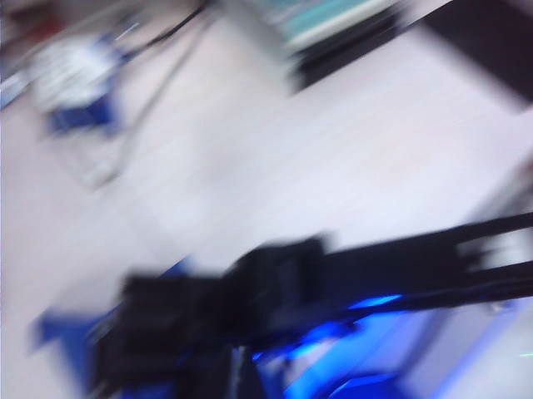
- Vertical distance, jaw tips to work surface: 37 cm
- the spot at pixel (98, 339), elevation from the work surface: 12 cm
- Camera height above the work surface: 47 cm
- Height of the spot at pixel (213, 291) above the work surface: 22 cm
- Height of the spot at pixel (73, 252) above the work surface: 0 cm
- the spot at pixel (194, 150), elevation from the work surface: 0 cm
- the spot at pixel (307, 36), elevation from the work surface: 6 cm
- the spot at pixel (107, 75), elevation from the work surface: 3 cm
